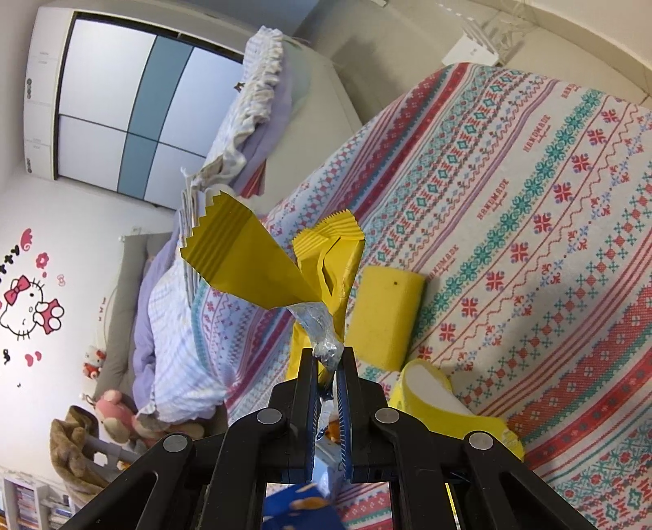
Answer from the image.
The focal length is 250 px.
the point at (x=221, y=199) depth from viewpoint (cm): 7.5
the point at (x=421, y=208) depth from viewpoint (cm): 25.7
the point at (x=543, y=217) depth from viewpoint (cm): 14.8
the point at (x=381, y=261) depth from viewpoint (cm): 28.9
the point at (x=492, y=204) depth from viewpoint (cm): 19.0
